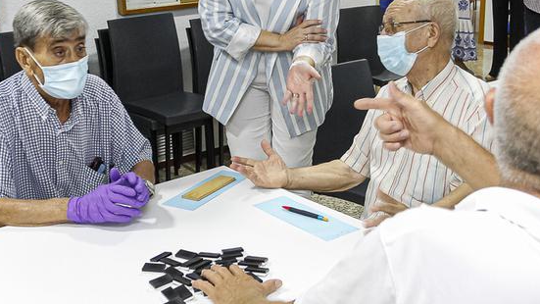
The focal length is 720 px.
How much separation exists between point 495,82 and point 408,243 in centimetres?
33

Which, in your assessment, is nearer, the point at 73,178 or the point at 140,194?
the point at 140,194

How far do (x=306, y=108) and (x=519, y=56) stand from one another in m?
1.60

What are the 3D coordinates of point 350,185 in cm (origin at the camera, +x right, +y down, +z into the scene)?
(25, 10, 223)

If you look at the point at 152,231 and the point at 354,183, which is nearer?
the point at 152,231

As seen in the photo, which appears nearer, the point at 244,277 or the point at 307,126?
the point at 244,277

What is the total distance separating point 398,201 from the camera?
2.01 metres

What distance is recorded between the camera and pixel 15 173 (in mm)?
2099

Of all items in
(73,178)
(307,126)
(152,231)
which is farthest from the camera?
(307,126)

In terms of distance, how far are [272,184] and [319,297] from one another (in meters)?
1.08

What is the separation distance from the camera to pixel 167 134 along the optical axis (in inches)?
155

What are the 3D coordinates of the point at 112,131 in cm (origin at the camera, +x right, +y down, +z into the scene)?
(-50, -6, 232)

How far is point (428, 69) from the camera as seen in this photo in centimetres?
200

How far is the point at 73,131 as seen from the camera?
2188 millimetres

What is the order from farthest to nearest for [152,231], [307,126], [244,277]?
[307,126]
[152,231]
[244,277]

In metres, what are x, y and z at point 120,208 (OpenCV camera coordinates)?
(-0.38, 0.14, 1.84)

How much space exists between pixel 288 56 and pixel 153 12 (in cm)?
207

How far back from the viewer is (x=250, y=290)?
144cm

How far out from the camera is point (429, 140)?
63.0 inches

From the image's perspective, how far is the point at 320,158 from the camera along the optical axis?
9.85 feet

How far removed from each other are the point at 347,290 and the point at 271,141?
1.78m

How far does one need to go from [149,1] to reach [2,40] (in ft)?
3.32

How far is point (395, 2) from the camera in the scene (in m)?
2.02
